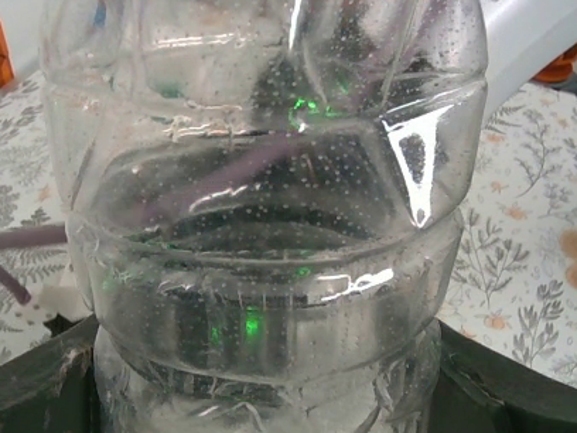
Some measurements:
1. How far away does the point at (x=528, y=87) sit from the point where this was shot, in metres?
roughly 0.729 metres
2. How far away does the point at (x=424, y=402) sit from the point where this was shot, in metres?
roughly 0.103 metres
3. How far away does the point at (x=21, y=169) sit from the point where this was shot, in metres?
roughly 0.600 metres
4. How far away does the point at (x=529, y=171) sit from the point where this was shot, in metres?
roughly 0.626 metres
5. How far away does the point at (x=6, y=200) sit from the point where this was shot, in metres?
roughly 0.569 metres
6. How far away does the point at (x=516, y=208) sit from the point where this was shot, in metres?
roughly 0.589 metres
